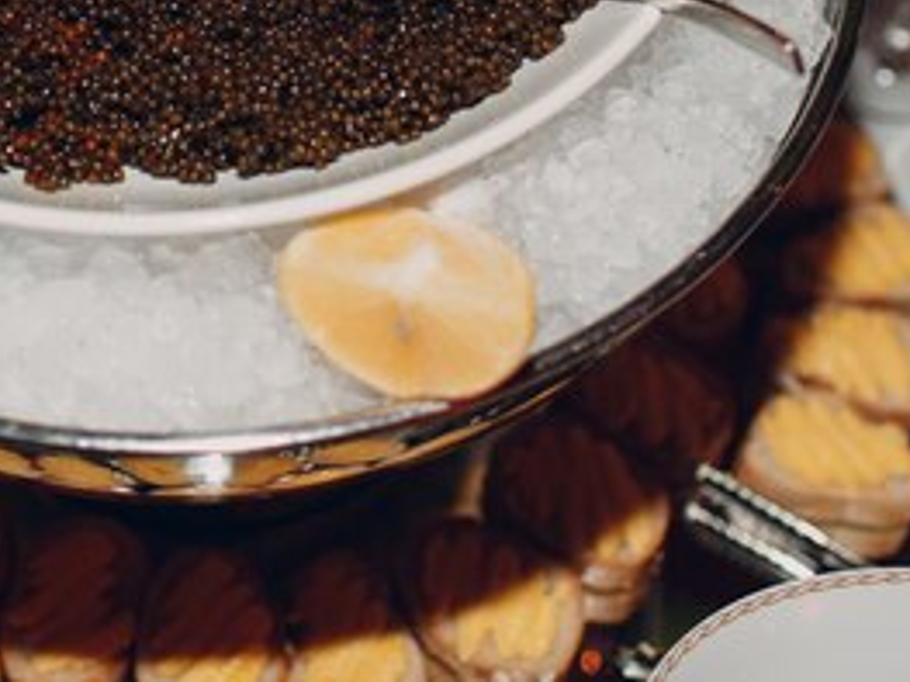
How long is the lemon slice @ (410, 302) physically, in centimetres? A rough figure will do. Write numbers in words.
six centimetres

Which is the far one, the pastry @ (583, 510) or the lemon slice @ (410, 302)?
the pastry

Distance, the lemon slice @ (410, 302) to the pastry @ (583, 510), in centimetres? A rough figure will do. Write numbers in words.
sixteen centimetres

